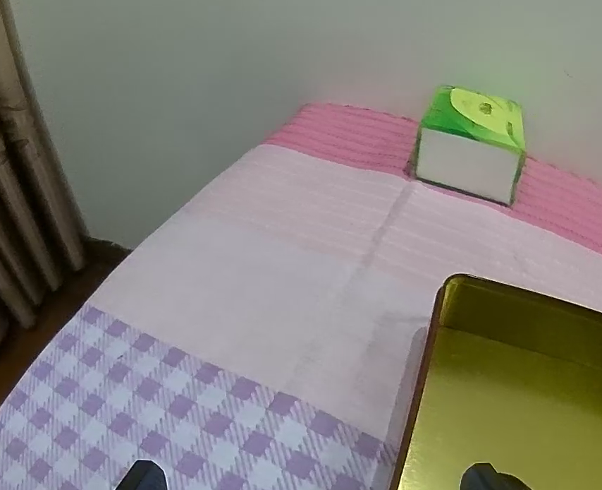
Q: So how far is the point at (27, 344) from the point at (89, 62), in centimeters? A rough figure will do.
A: 68 centimeters
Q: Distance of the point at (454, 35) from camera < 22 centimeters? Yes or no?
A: no
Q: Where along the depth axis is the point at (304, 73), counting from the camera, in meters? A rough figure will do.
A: 0.53 meters
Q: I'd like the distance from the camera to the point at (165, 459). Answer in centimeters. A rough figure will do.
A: 20 centimeters
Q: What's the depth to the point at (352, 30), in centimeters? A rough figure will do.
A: 47 centimeters
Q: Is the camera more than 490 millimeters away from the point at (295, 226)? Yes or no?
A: no
